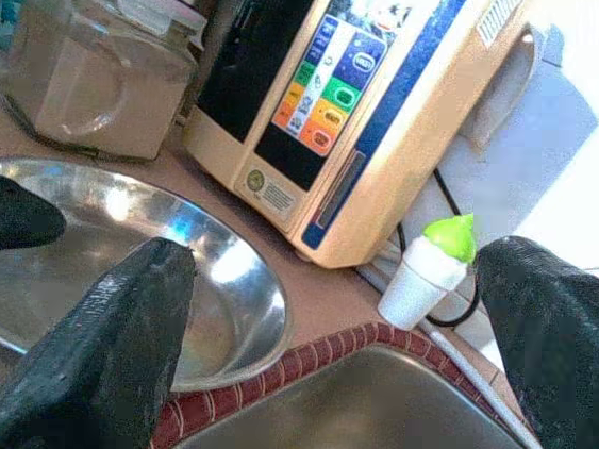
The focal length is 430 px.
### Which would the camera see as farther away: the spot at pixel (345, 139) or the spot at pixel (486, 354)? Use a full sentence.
Seen from the camera, of the spot at pixel (345, 139) and the spot at pixel (486, 354) the further one is the spot at pixel (486, 354).

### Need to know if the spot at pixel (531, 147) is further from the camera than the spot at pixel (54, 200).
Yes.

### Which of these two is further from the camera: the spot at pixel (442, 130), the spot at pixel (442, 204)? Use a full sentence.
Comparing the spot at pixel (442, 130) with the spot at pixel (442, 204), the object at greater depth is the spot at pixel (442, 204).

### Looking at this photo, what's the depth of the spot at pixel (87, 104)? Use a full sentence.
The range from the camera to the spot at pixel (87, 104) is 0.325 metres.

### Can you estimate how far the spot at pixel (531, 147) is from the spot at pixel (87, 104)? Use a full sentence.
In the real scene, the spot at pixel (87, 104) and the spot at pixel (531, 147) are separated by 0.401 metres, point to point.

